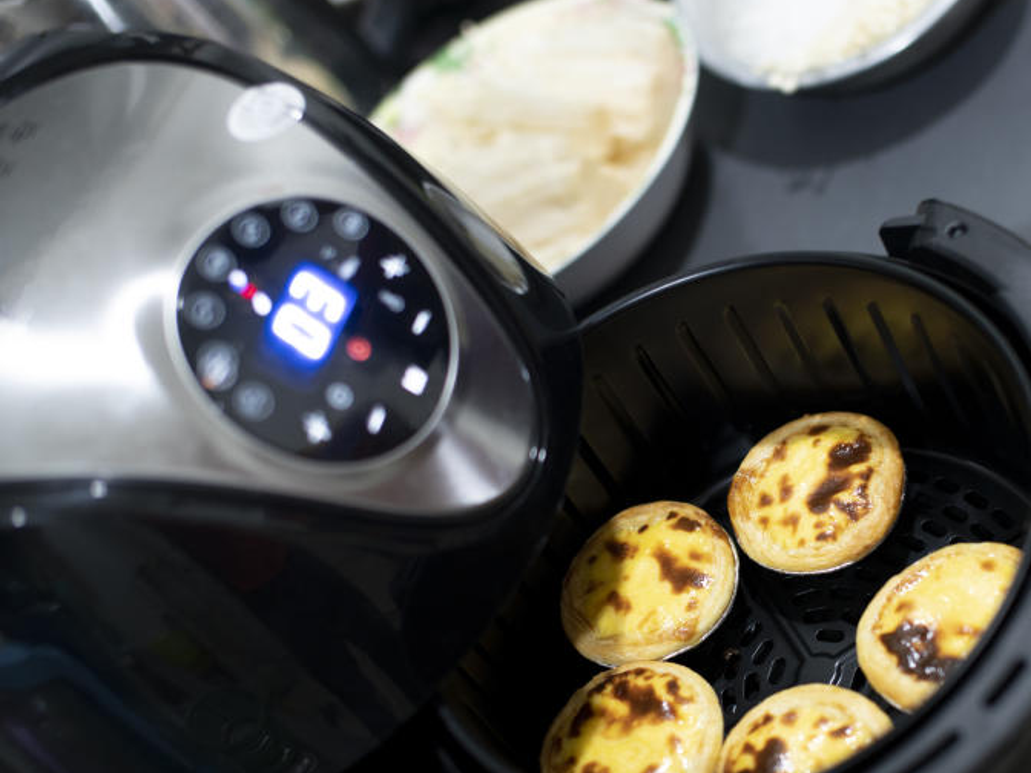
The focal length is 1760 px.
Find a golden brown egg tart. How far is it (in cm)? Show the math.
Position in the image: (635, 740)
Edge pixels: (542, 767), (720, 713)
Size in the image = √((720 - 542)² + (767 - 713)²) = 186 px
Physical size ≈ 6.6 cm
Depth = focal length · physical size / size in the image = 1760 · 6.6 / 186 = 62.5 cm
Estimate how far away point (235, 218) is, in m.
0.546
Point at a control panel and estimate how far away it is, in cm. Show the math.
Position in the image: (315, 328)
Edge pixels: (201, 243), (431, 417)
Size in the image = √((431 - 201)² + (417 - 243)²) = 288 px
Physical size ≈ 9.0 cm
Depth = focal length · physical size / size in the image = 1760 · 9.0 / 288 = 55.0 cm
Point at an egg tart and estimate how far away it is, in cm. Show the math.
Position in the image: (818, 493)
Edge pixels: (737, 542), (898, 444)
Size in the image = √((898 - 737)² + (542 - 444)²) = 188 px
Physical size ≈ 7.1 cm
Depth = focal length · physical size / size in the image = 1760 · 7.1 / 188 = 66.5 cm
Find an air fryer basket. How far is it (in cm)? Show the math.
Position in the image: (712, 422)
Edge pixels: (464, 684), (979, 330)
Size in the image = √((979 - 464)² + (684 - 330)²) = 625 px
Physical size ≈ 23.8 cm
Depth = focal length · physical size / size in the image = 1760 · 23.8 / 625 = 67.0 cm
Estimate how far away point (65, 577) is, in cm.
51.0
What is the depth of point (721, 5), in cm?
88.2
